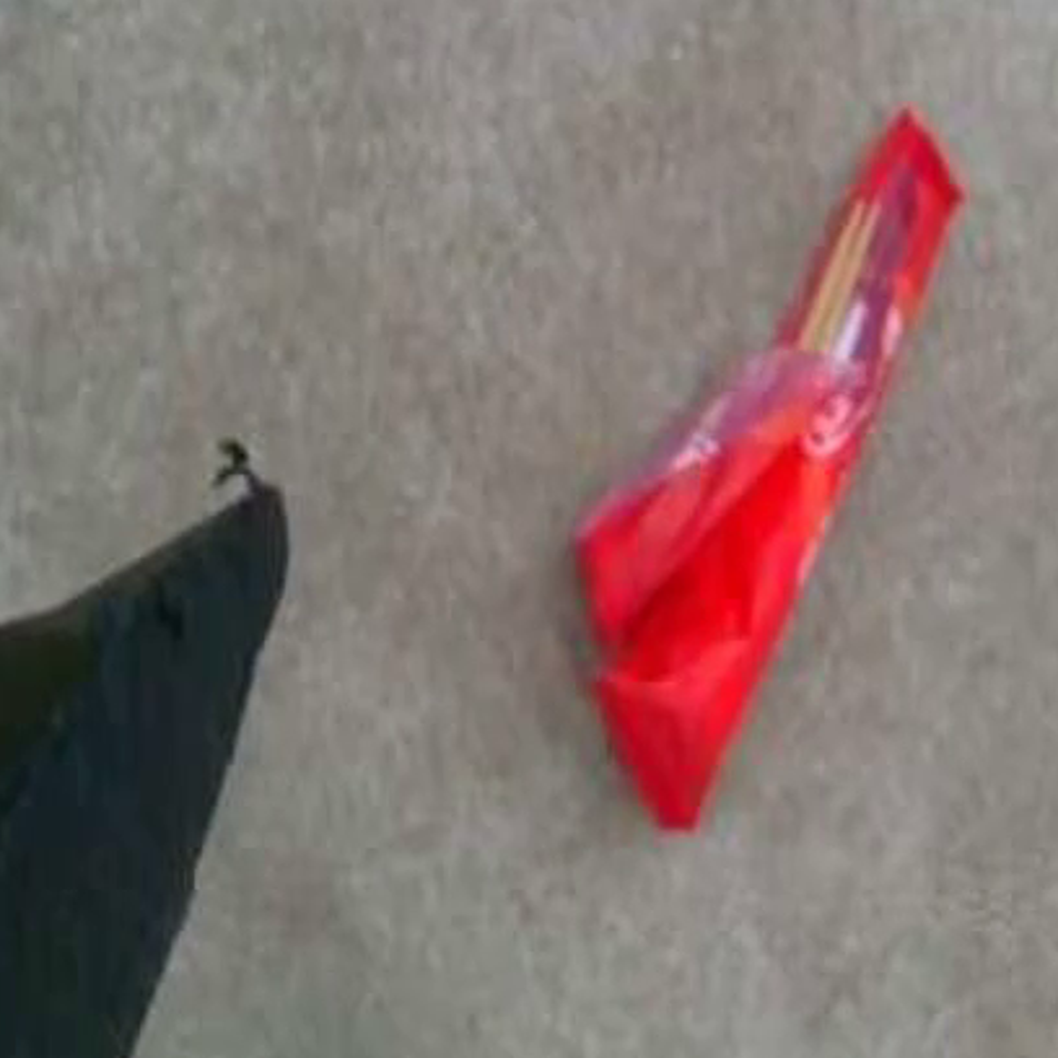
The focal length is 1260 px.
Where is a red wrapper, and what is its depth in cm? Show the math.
Position in the image: (696, 553)
Opposite edges: (610, 734), (877, 143)
Span in pixels = √((877 − 610)² + (734 − 143)²) = 649 px
Physical span ≈ 22.1 cm
Distance from the camera = focal length × physical span / span in pixels = 1260 × 22.1 / 649 = 42.9 cm
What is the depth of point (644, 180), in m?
0.465
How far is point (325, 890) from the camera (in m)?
0.353
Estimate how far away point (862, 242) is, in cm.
47.4
